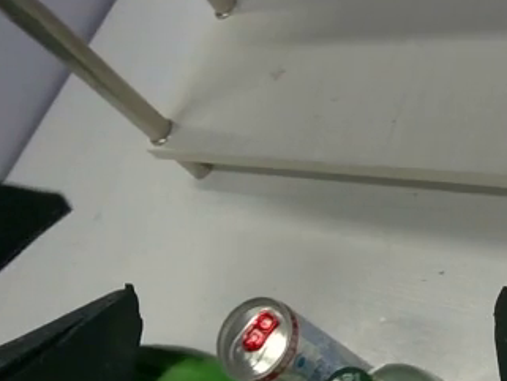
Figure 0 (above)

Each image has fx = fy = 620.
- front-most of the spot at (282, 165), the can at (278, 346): The can at (278, 346)
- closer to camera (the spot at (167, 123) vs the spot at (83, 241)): The spot at (167, 123)
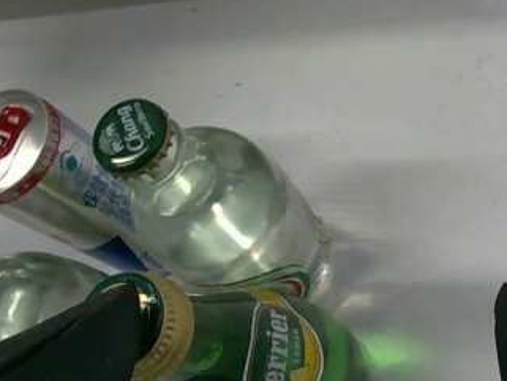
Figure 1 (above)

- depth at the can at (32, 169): 268 mm
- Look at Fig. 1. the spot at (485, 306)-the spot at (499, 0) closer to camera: The spot at (485, 306)
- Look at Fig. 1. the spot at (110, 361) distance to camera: 136 mm
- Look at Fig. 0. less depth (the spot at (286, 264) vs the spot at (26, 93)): The spot at (286, 264)
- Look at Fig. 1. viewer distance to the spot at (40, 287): 252 mm
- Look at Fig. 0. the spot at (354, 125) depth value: 492 mm
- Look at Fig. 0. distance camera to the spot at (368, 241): 507 mm
